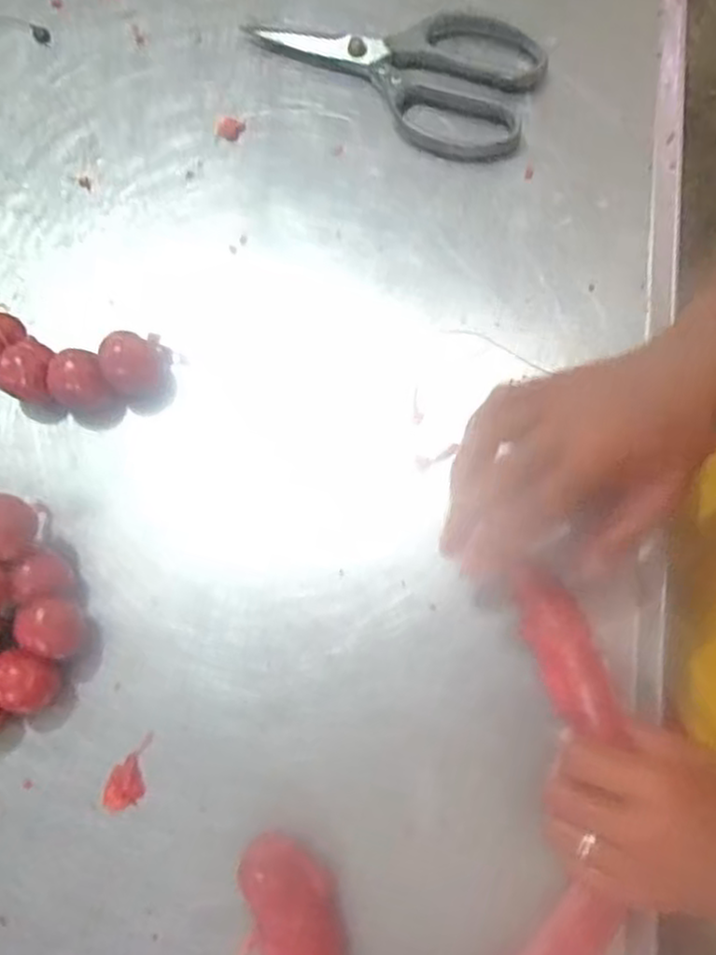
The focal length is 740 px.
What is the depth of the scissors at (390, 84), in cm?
50.1
